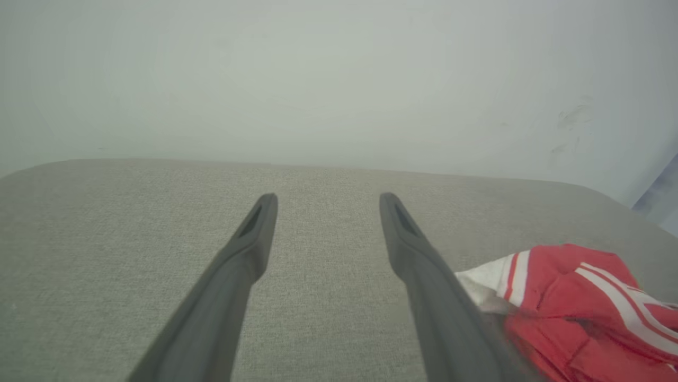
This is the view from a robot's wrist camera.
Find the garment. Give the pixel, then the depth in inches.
x=577, y=302, 7.0 inches
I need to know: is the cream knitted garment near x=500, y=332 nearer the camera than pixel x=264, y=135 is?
No cream knitted garment visible
